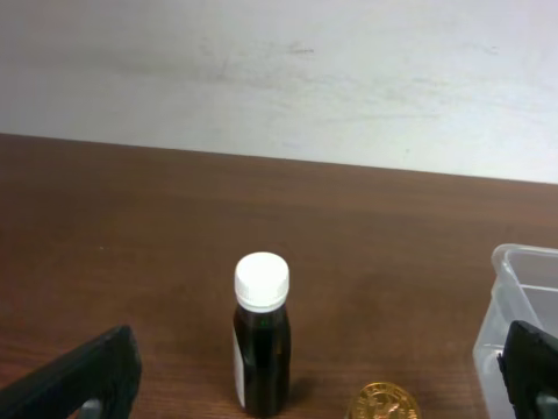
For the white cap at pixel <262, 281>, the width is 2.8 cm.
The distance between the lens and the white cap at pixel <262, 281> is 20.2 cm.
